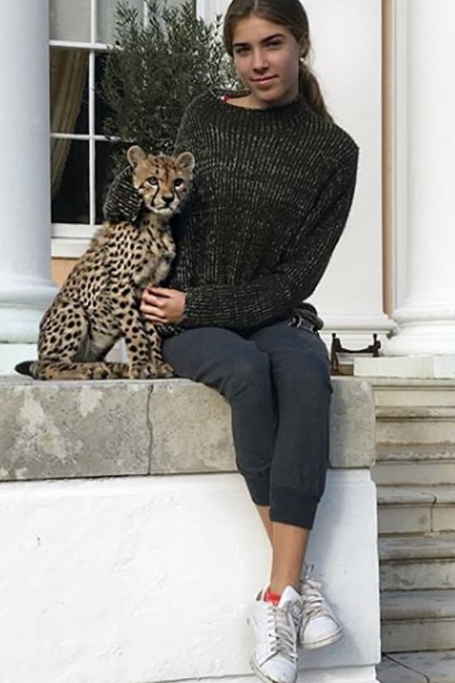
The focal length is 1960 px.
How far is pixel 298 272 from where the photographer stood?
19.4 ft

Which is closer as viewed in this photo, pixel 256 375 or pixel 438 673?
pixel 256 375

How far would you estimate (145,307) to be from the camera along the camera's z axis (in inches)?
229

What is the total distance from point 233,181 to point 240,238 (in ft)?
0.58

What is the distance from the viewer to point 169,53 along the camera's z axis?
43.1 feet

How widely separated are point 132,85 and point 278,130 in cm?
739

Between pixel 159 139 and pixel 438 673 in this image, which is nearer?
pixel 438 673

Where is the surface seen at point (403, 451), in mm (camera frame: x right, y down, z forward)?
(874, 545, 9721)

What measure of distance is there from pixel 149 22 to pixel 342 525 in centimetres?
909

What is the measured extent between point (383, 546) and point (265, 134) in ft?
9.08

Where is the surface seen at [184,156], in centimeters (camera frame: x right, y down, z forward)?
(-12, -54, 573)

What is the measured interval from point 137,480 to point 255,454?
1.25ft

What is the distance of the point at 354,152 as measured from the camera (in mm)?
6113

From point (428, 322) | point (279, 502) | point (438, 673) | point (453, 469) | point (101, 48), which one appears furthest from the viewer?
point (101, 48)

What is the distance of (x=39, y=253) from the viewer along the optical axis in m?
9.15

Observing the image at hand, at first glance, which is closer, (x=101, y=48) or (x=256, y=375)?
(x=256, y=375)

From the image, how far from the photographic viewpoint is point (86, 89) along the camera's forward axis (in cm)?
1471

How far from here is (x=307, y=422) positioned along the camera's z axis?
534cm

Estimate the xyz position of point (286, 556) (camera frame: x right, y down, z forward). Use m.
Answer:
(0.16, 0.59, 5.37)

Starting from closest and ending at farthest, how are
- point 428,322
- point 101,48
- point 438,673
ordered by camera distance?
point 438,673, point 428,322, point 101,48

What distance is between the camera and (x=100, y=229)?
6.12 metres

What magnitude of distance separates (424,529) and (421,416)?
1.55m

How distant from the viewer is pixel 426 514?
8.85m
